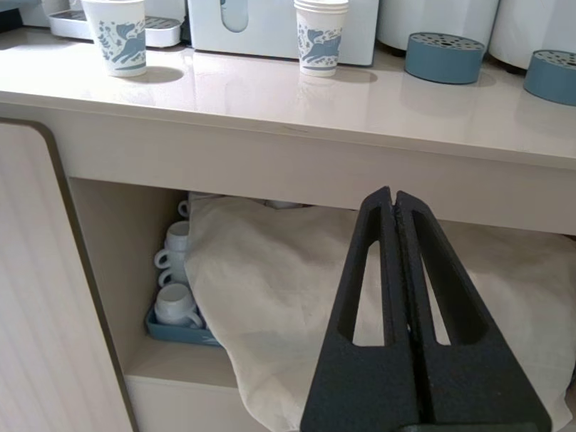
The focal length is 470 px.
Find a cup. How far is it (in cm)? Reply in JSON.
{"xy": [322, 8], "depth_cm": 61.2}
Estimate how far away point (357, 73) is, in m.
0.70
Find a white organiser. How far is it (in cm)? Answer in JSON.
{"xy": [265, 38], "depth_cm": 70.2}
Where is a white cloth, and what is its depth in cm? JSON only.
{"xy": [265, 252], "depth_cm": 82.3}
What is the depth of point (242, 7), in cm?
67.6
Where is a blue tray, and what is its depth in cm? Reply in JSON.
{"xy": [164, 332], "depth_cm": 86.0}
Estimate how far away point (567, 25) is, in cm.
71.6
